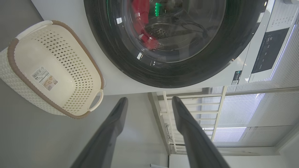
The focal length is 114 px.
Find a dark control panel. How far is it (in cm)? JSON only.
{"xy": [268, 53], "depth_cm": 37.4}
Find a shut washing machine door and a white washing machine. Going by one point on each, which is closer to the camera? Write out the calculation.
Shut washing machine door: pixel (130, 58), depth ≈ 41.5 cm
White washing machine: pixel (58, 9), depth ≈ 36.5 cm
Comparison: 36.5 < 41.5
Answer: white washing machine
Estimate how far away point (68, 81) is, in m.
0.510
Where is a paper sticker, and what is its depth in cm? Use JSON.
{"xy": [44, 78], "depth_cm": 40.9}
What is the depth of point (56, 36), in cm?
38.6
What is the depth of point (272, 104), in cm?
170.7
